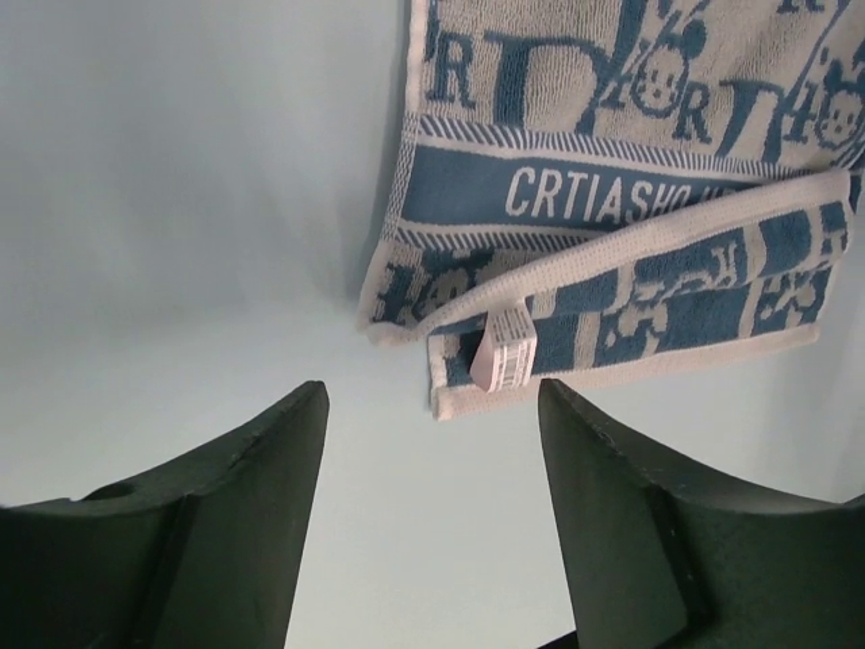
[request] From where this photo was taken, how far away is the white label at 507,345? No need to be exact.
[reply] 8 in
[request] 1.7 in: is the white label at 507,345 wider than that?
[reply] No
